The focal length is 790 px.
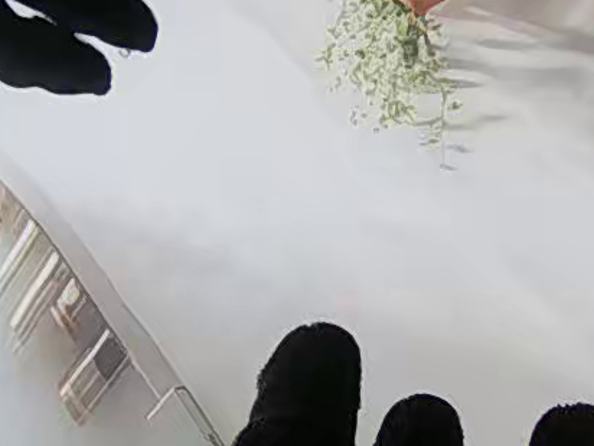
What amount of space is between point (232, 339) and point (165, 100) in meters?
0.32

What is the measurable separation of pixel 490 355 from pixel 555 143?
0.20m

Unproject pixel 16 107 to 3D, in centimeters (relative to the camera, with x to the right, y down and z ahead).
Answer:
(-39.5, -16.2, 117.5)

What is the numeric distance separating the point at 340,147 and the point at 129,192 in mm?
310

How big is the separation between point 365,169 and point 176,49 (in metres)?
0.33

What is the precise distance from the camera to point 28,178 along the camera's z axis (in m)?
1.13

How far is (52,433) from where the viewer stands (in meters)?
1.02

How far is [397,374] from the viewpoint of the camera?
0.76 metres

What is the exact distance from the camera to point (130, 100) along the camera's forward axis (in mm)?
1047

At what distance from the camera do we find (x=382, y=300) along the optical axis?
2.585 ft

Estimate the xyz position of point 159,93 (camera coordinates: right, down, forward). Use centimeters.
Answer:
(-16.9, -16.2, 102.2)

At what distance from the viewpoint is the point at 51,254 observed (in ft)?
3.52

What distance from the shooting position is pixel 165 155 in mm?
995

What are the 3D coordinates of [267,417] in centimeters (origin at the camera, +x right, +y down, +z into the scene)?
(-0.4, 3.0, 12.1)

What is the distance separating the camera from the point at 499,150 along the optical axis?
74.3cm

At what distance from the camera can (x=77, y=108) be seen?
110.0 cm

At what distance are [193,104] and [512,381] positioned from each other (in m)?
0.52
